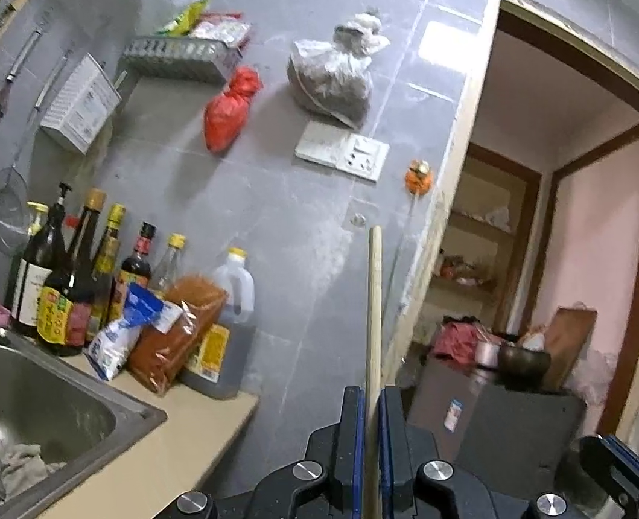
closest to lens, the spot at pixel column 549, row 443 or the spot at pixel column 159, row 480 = spot at pixel column 159, row 480
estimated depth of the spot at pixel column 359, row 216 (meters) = 0.710
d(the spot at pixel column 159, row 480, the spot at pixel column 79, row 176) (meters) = 0.643
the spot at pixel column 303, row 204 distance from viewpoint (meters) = 0.713
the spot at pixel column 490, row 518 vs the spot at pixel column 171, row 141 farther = spot at pixel column 171, row 141
